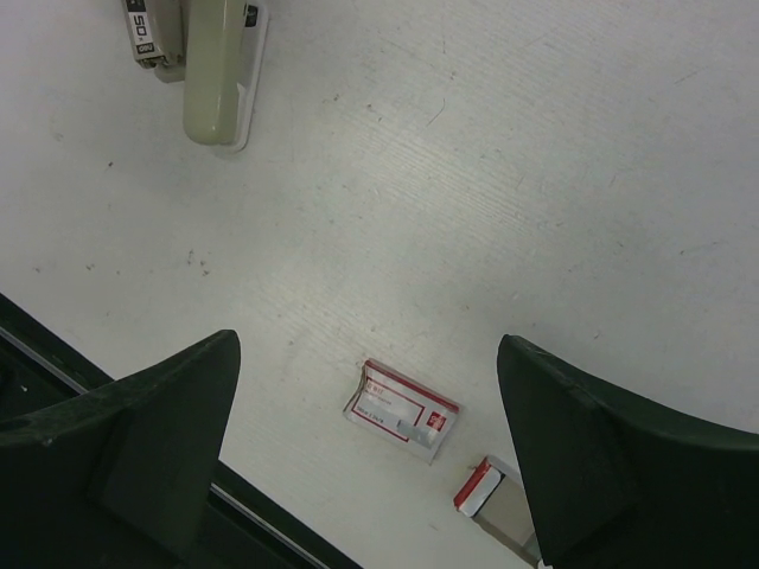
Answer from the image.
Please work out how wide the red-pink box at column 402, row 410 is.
4.1 cm
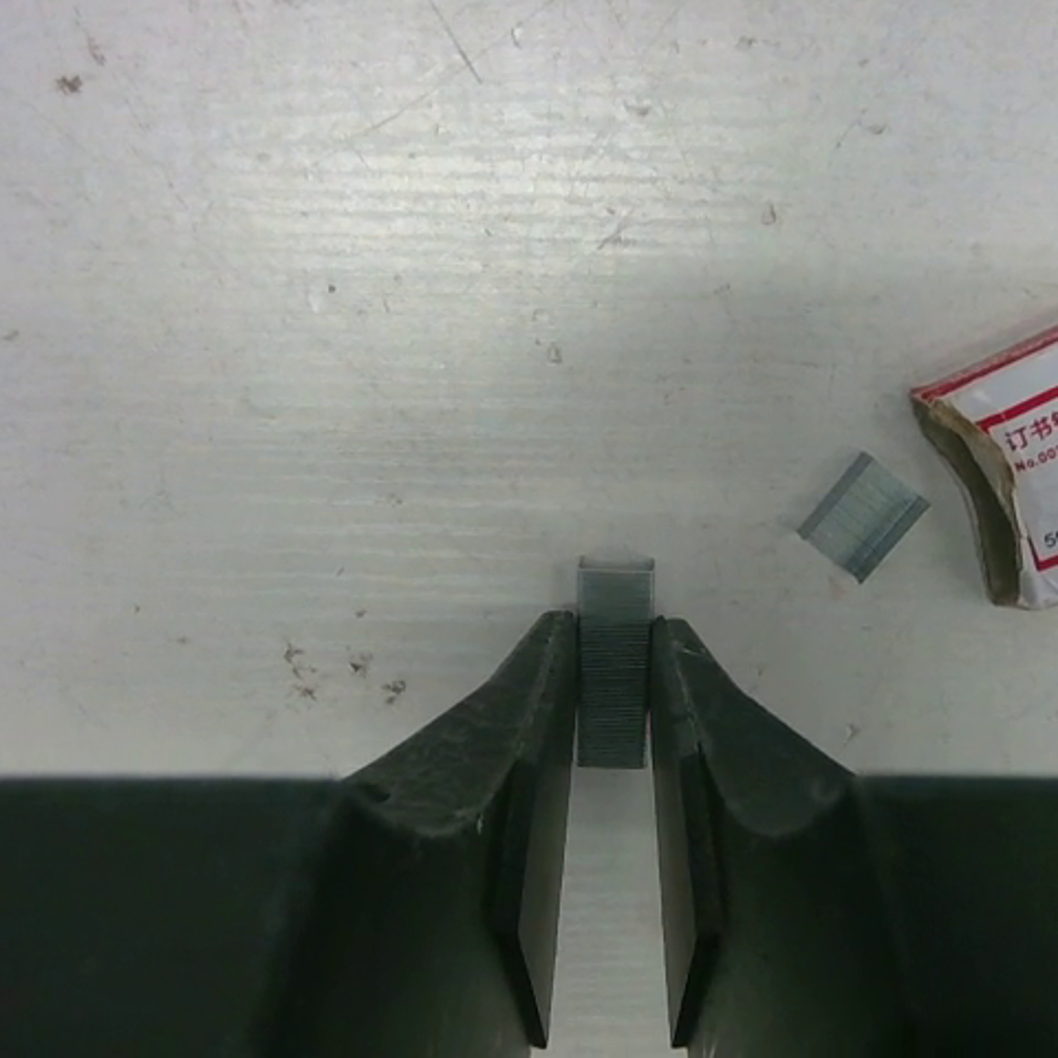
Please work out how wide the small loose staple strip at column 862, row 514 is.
1.8 cm
